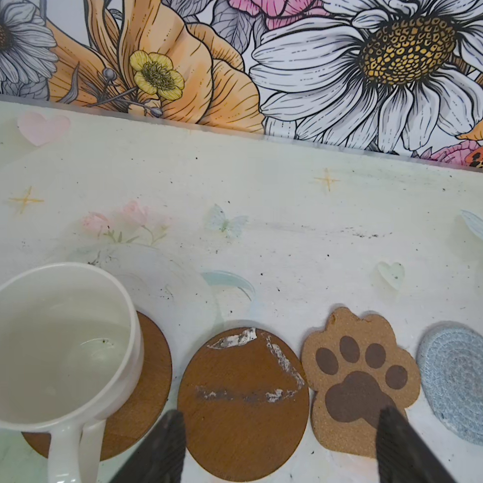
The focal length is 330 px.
(1) Would a gripper starting at the right edge of the image have more or less risk of hitting the paw coaster near x=360, y=379 than one at the left edge?
Solution: More.
(2) Which vertical edge of the picture, left or right, is nearest to the paw coaster near x=360, y=379?
Solution: Right.
